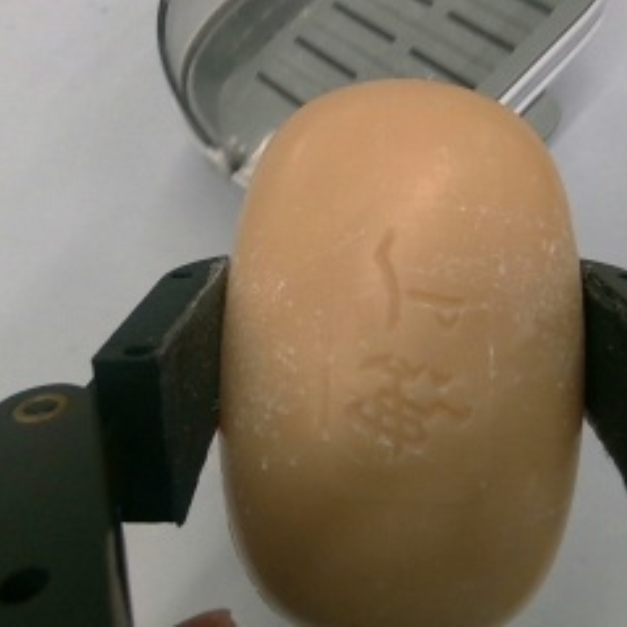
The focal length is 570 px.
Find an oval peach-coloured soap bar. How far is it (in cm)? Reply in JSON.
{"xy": [402, 326], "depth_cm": 7.5}
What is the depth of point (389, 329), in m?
0.075
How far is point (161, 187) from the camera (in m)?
0.190
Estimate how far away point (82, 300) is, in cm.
18.3
